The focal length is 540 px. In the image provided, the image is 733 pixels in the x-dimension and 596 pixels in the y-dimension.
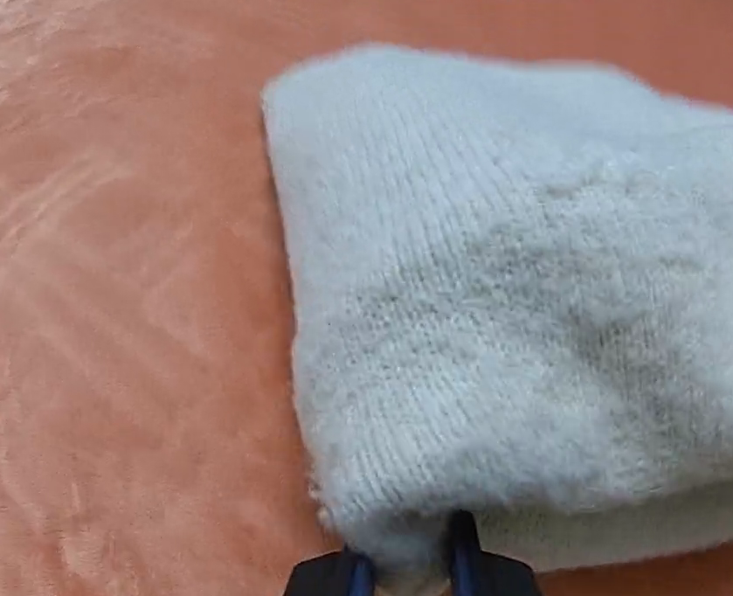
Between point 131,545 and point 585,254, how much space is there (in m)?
0.17

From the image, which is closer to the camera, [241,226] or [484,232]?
[484,232]

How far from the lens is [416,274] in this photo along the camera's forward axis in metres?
0.13

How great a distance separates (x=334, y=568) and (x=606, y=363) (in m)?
0.08

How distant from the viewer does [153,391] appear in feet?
0.63

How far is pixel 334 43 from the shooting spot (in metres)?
0.37

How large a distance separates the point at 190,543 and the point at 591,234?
6.10 inches

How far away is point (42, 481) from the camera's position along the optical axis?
0.16 metres

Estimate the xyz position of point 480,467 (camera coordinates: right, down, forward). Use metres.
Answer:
(0.024, 0.035, 0.106)

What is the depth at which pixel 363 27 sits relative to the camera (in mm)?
388

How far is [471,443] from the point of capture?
0.11 meters

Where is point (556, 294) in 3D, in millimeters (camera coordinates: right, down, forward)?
(45, -2, 124)

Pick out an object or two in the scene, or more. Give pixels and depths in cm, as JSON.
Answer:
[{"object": "cream knit sweater", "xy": [570, 296], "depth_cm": 12.3}, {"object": "orange bed cover", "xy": [19, 244], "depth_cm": 22.8}]

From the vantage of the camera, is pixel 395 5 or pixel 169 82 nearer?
pixel 169 82

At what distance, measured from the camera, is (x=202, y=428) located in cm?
18.5

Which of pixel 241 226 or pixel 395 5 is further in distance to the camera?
pixel 395 5

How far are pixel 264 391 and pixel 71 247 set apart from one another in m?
0.12

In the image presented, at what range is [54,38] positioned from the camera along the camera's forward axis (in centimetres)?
38.7
